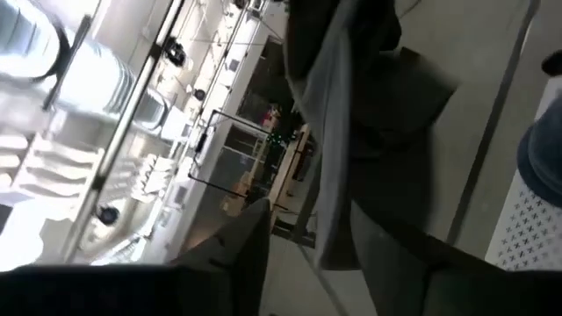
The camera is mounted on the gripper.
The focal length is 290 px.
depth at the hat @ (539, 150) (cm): 28.9
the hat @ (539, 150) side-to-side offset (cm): right by 25.2
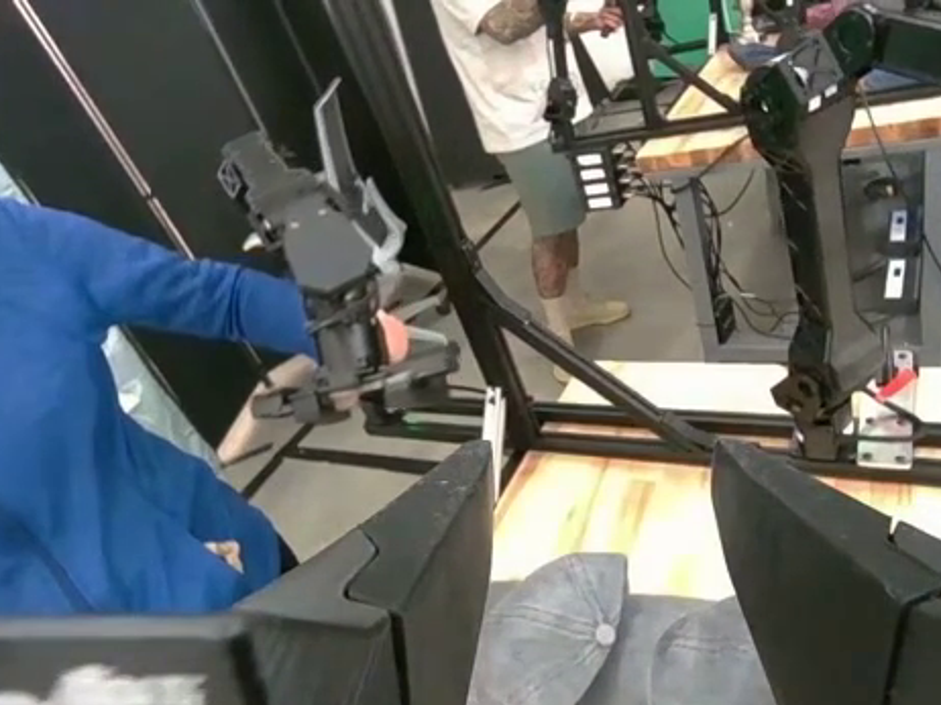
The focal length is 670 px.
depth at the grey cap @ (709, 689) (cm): 46.4
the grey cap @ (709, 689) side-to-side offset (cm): right by 9.8
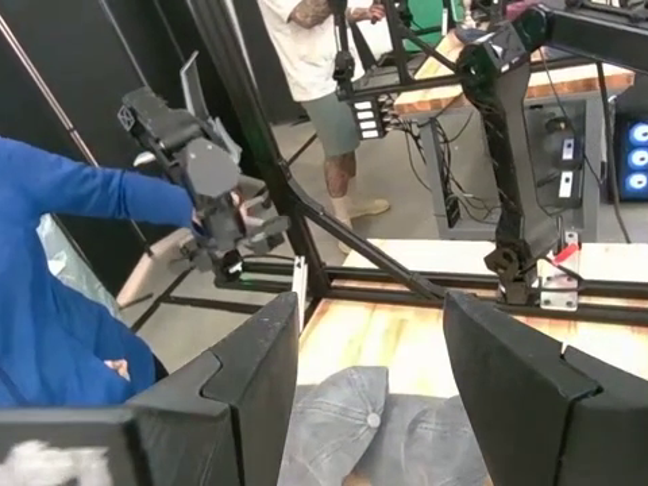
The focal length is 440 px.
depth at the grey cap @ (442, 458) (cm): 46.3
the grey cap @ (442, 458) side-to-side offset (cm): right by 9.8
